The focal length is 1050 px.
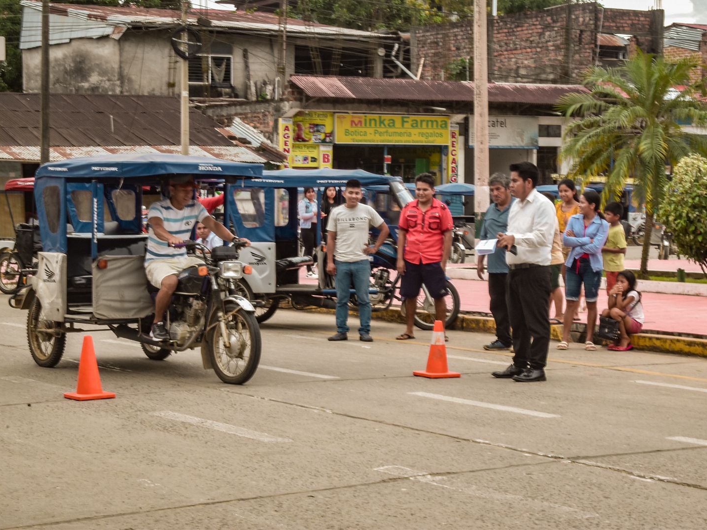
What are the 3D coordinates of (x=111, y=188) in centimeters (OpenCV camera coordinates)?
(-249, -78, 1082)

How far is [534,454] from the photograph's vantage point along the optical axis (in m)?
6.64

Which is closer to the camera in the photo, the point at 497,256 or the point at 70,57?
the point at 497,256

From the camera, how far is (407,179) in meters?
39.8

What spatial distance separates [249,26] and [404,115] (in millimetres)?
7570

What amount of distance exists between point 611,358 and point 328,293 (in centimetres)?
426

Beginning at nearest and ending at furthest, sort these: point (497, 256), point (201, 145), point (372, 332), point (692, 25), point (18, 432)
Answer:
point (18, 432) < point (497, 256) < point (372, 332) < point (201, 145) < point (692, 25)

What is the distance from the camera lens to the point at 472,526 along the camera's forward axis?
16.6 feet

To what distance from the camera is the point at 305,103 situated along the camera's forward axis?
35.8m

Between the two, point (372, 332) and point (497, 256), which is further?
point (372, 332)

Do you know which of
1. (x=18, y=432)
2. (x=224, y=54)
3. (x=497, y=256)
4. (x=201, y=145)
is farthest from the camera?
(x=224, y=54)

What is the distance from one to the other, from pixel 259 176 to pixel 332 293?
13.2ft

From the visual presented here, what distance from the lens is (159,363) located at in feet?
35.5

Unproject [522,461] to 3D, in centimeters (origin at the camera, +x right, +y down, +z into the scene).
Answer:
(104, 121, 644)

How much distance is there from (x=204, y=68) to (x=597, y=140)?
23.0 meters

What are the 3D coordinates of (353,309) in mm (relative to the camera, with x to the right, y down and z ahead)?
(8, 712, 16844)

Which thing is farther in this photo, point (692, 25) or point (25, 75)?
point (692, 25)

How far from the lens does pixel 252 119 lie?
3741 centimetres

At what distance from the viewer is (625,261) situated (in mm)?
28184

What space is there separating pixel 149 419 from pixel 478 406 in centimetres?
259

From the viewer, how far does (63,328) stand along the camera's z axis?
1031 cm

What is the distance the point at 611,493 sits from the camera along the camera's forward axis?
569cm

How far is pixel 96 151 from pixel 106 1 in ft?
55.6
